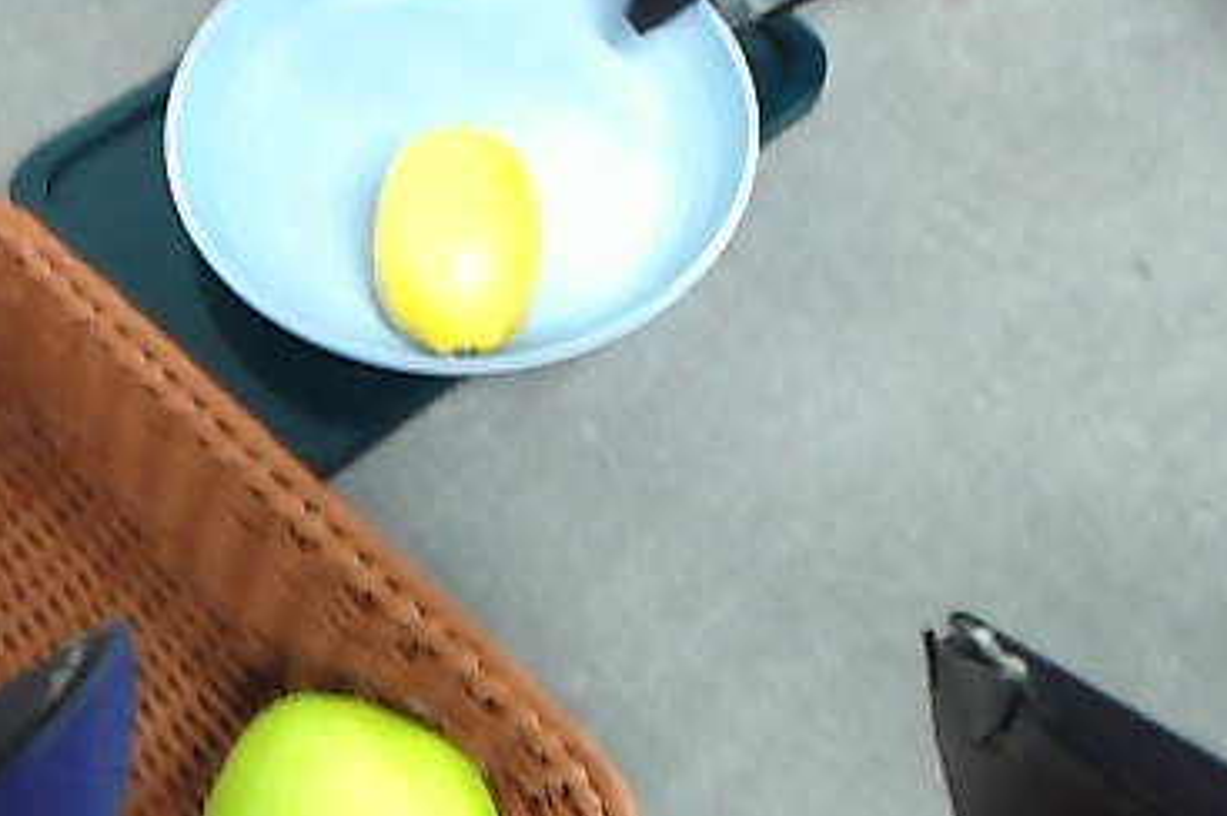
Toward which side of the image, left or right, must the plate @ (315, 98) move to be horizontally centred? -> Right
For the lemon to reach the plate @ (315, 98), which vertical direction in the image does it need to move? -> Up
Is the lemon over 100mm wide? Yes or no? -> No
